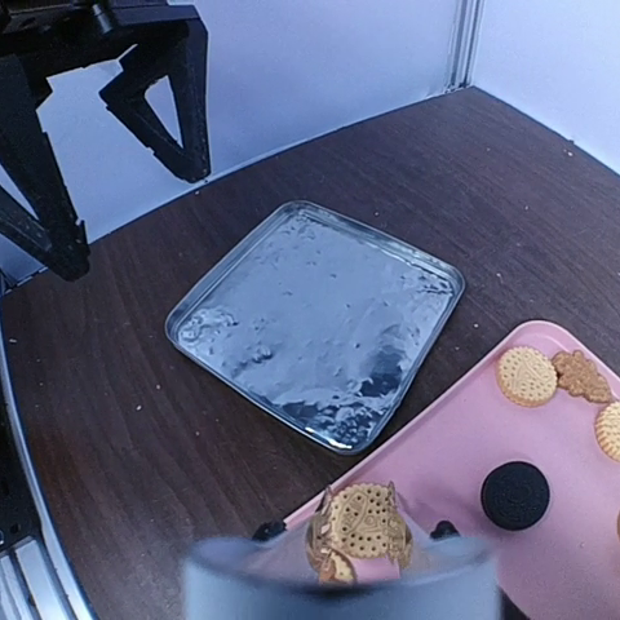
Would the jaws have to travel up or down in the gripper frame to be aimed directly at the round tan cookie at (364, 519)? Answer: down
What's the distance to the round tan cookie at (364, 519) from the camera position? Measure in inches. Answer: 9.5
